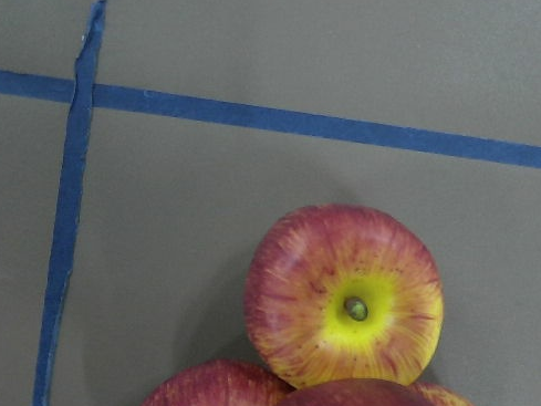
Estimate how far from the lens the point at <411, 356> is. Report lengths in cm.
15.8 centimetres
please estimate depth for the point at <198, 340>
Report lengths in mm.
214 millimetres
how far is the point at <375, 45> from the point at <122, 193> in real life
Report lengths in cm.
12.4 centimetres
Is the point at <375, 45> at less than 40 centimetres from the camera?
yes
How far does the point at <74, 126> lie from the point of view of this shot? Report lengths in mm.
216 millimetres
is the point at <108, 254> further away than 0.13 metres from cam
yes
